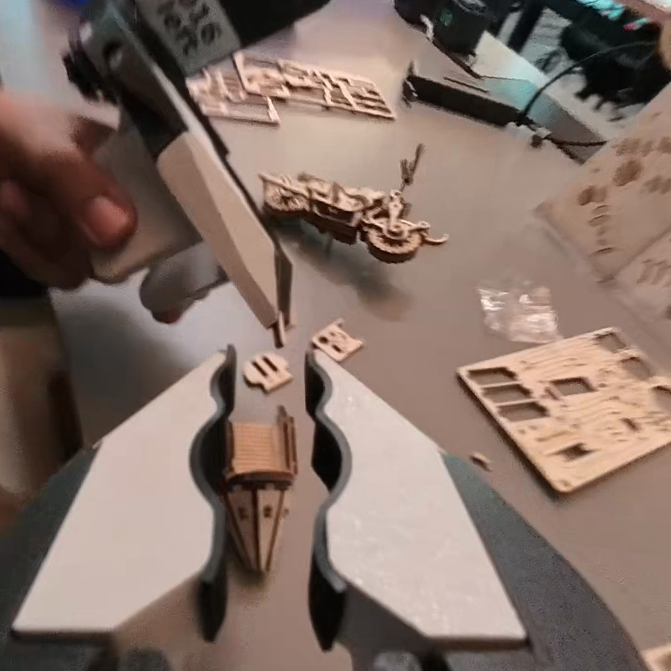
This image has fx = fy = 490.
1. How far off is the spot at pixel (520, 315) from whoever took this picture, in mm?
377
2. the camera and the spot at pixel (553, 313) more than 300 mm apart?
Yep.
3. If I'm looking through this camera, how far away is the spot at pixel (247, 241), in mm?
154
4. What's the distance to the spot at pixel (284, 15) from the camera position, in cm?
23.5
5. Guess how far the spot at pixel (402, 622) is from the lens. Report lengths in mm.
62
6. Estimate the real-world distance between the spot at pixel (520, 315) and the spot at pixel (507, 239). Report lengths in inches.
4.3
